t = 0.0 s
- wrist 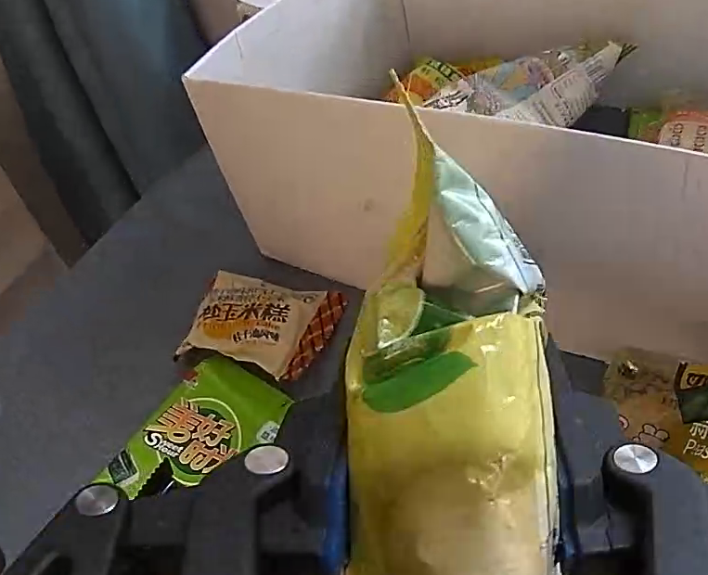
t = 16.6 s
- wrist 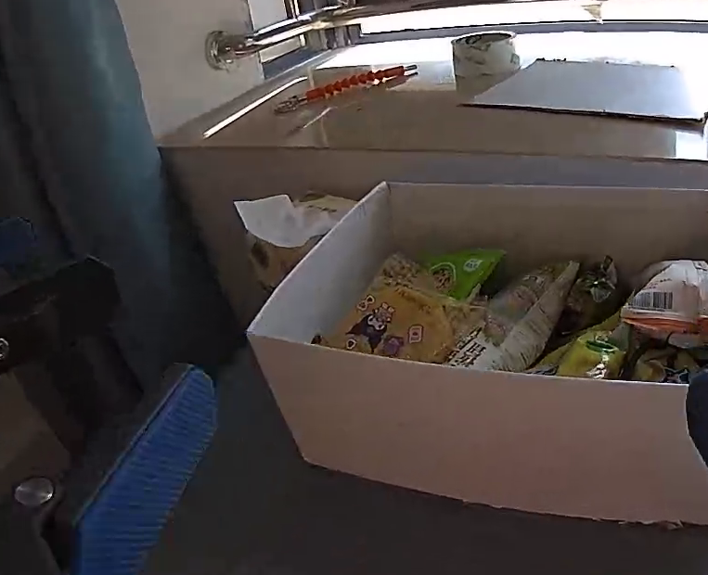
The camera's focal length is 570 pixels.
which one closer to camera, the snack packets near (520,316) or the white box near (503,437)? white box
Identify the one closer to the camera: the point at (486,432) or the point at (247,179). point at (486,432)
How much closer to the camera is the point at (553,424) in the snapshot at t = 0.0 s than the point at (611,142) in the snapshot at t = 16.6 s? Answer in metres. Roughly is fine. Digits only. 0.38
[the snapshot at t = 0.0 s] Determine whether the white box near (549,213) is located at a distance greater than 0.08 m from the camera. yes
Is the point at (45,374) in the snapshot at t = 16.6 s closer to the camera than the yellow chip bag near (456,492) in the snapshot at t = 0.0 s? no
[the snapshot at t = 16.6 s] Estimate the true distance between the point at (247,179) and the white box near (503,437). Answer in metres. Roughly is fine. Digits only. 0.49
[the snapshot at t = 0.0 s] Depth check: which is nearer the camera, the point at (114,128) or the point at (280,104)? point at (280,104)
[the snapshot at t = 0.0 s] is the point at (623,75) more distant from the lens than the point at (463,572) yes
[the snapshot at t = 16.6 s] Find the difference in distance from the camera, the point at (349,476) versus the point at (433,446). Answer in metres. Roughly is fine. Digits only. 0.06
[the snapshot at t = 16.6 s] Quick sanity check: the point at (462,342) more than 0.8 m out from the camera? no
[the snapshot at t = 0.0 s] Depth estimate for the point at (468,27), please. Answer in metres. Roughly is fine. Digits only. 0.36
